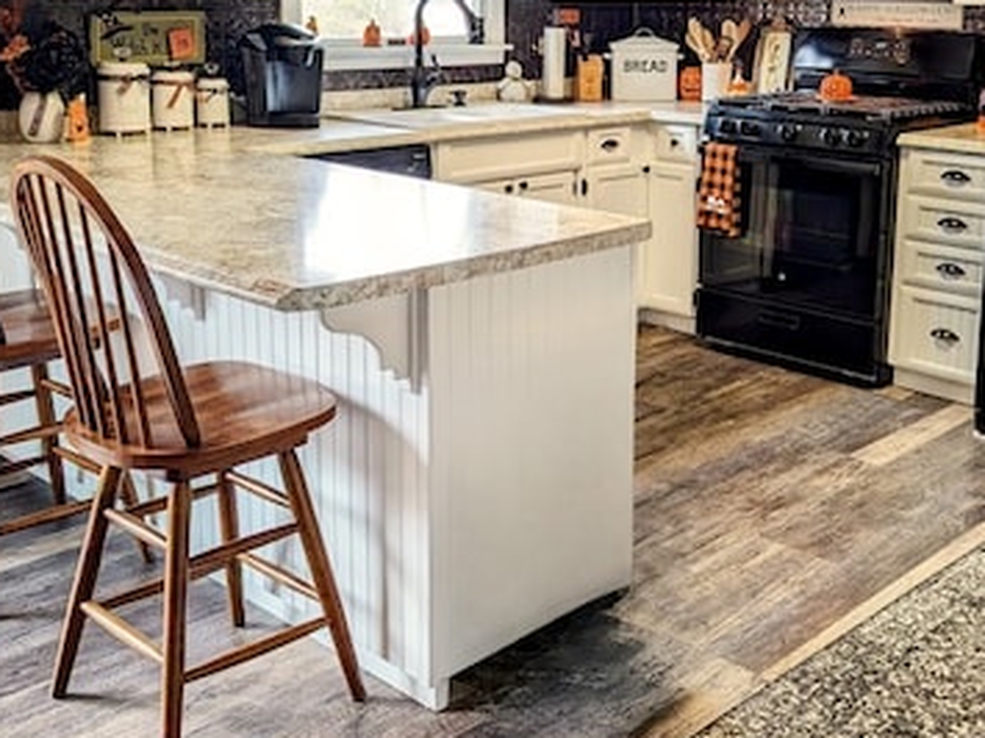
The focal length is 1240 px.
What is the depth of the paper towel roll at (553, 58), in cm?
504.3
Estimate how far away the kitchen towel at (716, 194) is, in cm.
454.3
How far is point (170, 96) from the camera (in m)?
3.709
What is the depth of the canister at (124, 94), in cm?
357.4
